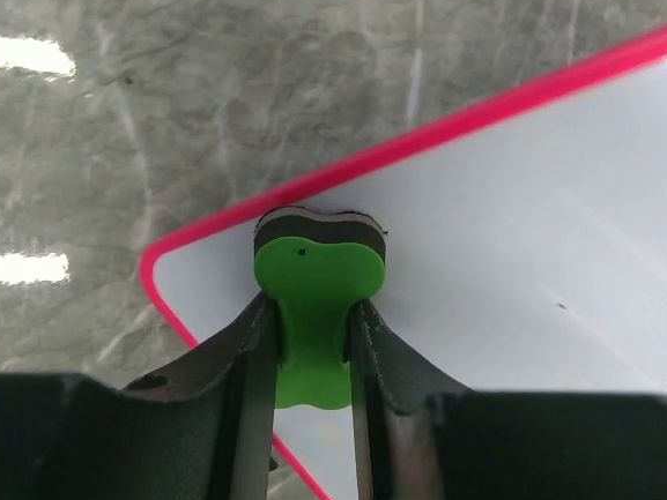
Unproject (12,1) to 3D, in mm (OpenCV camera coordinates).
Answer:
(-103, -80, 144)

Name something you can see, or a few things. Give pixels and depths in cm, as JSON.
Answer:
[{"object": "grey marbled desk", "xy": [199, 94], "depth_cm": 17.5}, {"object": "board", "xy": [523, 232], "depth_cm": 12.9}, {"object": "green eraser", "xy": [315, 269], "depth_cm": 12.8}]

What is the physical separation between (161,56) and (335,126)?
7.6 cm

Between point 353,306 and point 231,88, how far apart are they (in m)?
0.105

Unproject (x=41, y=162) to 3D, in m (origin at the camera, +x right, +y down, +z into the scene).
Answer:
(-0.106, -0.032, 0.162)

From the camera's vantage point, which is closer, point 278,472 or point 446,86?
point 446,86

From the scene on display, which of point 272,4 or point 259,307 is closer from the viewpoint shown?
point 259,307

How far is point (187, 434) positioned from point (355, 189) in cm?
9.3

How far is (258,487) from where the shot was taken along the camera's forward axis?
0.099m

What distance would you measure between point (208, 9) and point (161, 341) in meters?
0.140

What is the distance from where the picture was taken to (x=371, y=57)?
7.79 inches

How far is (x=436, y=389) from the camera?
0.244 feet

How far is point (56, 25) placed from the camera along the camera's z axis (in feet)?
0.493

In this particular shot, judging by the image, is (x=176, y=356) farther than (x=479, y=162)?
Yes

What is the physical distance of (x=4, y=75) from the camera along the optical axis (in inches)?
5.88

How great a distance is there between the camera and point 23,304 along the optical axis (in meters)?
0.177

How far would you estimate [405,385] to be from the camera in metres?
0.076

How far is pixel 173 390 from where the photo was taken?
0.229 ft
